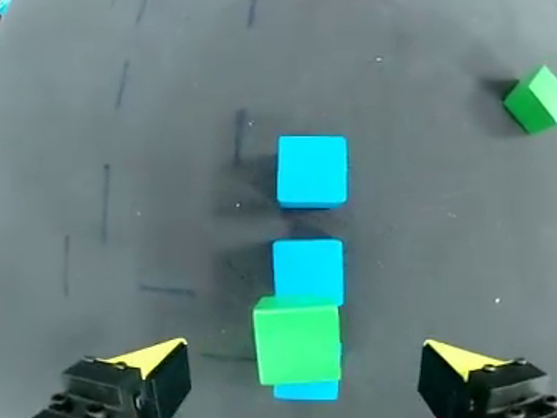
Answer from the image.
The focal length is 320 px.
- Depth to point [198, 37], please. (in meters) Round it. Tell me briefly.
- Its depth is about 0.18 meters.
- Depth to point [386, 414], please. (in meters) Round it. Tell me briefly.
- Its depth is about 0.16 meters.
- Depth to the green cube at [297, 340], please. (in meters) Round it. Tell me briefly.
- Its depth is about 0.11 meters.
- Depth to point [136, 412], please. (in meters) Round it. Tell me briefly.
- Its depth is about 0.06 meters.
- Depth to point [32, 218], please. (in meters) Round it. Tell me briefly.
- Its depth is about 0.18 meters.
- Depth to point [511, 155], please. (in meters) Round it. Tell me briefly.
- Its depth is about 0.16 meters.
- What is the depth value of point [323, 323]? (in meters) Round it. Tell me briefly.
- 0.11 meters or so.
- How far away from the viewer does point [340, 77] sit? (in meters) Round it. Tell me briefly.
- It's 0.17 meters away.
